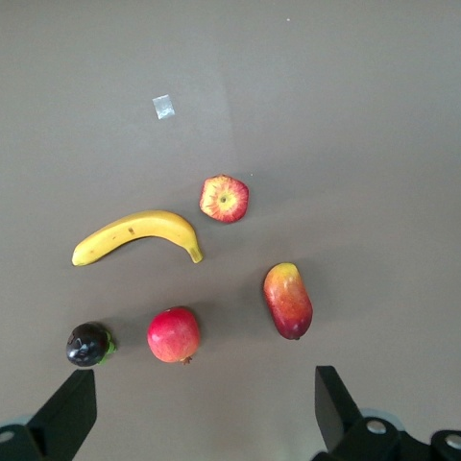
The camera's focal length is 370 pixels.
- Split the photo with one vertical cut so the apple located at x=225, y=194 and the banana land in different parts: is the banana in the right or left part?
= left
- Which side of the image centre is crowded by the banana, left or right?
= left
